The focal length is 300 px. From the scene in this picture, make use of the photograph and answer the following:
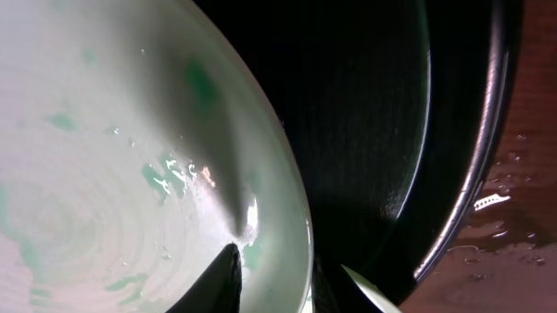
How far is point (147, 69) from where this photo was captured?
0.290 feet

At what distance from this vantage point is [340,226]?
0.149 metres

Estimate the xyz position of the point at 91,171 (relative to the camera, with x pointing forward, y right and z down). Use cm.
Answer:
(9.9, -6.3, 0.5)

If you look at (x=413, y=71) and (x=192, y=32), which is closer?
(x=192, y=32)

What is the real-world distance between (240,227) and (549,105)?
137mm

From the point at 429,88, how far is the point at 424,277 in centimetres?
9.1

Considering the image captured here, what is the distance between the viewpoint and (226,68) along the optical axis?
9.2 cm

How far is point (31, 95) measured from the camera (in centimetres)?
8.6

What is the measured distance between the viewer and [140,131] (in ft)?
0.314

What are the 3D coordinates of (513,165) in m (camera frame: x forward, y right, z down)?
(0.144, 0.111, 0.004)

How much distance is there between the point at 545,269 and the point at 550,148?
107 mm

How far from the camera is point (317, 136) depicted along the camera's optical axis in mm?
120

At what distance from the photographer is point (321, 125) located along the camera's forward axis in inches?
4.63

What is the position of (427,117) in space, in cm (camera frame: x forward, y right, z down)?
(11.9, 5.8, -1.5)

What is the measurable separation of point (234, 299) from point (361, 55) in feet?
0.289

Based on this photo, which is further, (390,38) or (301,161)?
(301,161)

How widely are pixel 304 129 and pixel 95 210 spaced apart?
0.269ft

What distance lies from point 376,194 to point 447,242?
3.8 centimetres

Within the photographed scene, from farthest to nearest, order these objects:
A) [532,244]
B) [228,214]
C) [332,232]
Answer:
[532,244] → [332,232] → [228,214]

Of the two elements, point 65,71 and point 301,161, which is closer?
point 65,71

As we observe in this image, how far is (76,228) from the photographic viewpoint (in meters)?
0.105

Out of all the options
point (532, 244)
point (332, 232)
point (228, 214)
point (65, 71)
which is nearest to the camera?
point (65, 71)

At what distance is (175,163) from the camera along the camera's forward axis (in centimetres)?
10.1
